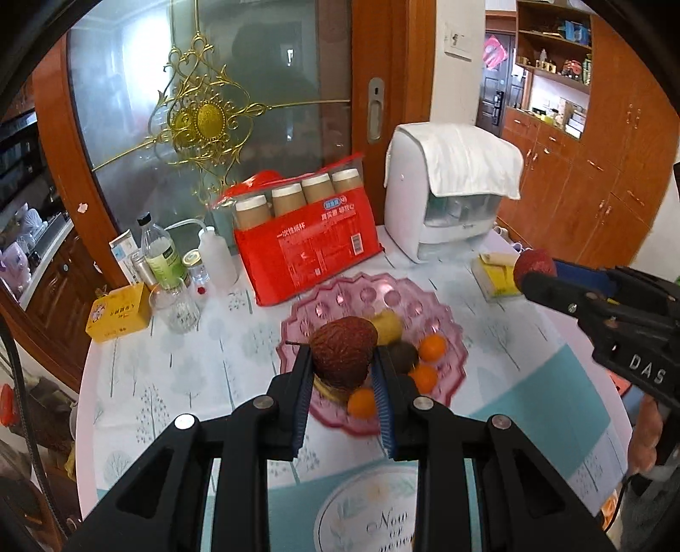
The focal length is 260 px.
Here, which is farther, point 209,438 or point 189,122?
point 189,122

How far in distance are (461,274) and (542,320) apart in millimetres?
227

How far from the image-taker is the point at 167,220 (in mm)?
509

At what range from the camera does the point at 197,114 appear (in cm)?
37.6

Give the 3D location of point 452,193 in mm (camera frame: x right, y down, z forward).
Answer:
(200, -165, 406)

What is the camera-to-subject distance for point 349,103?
462mm

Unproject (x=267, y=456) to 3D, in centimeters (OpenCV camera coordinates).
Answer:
(-2.2, 5.3, 6.7)

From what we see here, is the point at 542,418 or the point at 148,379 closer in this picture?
the point at 542,418

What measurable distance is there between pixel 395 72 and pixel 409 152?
216 millimetres

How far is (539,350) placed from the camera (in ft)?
1.325

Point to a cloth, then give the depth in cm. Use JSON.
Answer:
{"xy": [469, 161], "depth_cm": 39.7}

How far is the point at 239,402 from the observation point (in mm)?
365

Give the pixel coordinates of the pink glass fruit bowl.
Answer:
(441,316)

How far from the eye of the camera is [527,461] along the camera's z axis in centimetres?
4.6

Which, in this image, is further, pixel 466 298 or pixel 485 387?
pixel 466 298

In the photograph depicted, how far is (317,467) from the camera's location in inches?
11.83

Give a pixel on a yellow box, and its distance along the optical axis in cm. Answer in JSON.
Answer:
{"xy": [118, 315], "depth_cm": 41.7}

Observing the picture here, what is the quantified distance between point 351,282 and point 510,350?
0.336 meters

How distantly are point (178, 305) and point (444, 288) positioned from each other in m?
0.535

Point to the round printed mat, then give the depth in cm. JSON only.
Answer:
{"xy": [370, 510], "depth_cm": 25.4}

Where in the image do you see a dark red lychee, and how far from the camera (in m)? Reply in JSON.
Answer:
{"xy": [342, 353], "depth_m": 0.106}

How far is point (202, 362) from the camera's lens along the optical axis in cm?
41.0
